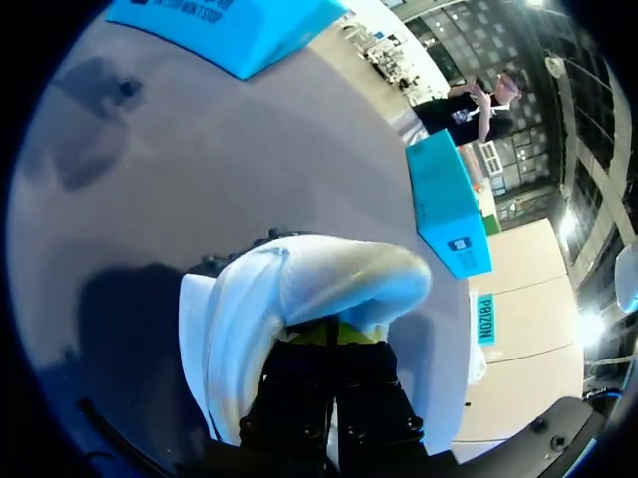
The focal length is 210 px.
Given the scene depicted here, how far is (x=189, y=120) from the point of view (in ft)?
0.410

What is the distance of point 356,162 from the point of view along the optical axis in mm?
302

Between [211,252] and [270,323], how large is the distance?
86mm

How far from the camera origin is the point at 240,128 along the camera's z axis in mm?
164

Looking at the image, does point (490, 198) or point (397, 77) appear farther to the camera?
point (397, 77)

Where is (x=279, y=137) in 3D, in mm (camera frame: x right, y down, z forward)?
(-57, -114, 199)

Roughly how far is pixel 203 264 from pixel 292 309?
8.9 centimetres

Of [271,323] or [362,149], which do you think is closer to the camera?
[271,323]

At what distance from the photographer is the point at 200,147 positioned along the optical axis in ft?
0.432

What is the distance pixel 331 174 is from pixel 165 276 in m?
0.209

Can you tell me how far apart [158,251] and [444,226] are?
1.448ft

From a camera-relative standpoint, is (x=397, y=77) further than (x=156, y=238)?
Yes

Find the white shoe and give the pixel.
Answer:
(300, 284)

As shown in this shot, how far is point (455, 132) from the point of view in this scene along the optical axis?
104.0 centimetres

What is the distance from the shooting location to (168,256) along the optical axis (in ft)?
0.338

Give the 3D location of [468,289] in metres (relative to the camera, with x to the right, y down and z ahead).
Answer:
(0.609, 0.201, 0.791)

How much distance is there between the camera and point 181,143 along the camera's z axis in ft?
0.391

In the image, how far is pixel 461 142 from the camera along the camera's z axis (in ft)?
3.543
